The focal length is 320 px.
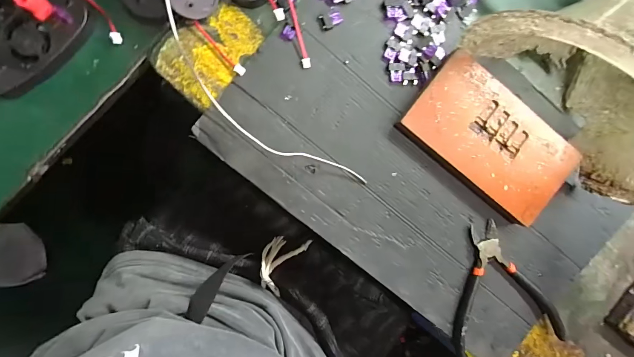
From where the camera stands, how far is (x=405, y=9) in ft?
1.018

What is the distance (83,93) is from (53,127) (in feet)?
0.134

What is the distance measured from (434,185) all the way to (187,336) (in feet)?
0.890

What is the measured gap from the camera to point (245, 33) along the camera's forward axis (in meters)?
0.312

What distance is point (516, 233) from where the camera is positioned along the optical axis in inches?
13.28

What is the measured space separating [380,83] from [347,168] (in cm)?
9.1

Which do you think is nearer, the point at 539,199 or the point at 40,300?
the point at 539,199

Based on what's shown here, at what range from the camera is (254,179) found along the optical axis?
32.0cm

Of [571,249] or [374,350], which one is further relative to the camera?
[374,350]

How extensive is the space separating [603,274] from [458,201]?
0.195 metres

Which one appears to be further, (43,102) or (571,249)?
(571,249)

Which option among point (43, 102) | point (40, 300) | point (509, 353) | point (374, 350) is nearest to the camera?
point (43, 102)

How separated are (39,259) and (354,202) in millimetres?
1149

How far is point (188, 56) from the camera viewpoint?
31.0 cm

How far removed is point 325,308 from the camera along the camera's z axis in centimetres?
42.4

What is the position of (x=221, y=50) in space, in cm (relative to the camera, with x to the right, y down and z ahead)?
(-9.0, -12.2, 30.9)

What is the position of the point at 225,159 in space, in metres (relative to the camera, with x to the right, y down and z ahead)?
(-0.088, -0.018, 0.313)

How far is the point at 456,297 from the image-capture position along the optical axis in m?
0.338

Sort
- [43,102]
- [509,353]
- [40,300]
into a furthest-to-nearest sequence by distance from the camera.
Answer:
1. [40,300]
2. [509,353]
3. [43,102]

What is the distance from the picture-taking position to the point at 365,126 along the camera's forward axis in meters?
0.320

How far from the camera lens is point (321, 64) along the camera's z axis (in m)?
0.313

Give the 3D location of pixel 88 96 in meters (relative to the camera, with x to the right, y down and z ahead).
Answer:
(-0.214, -0.077, 0.310)

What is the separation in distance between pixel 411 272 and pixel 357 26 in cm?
25.5
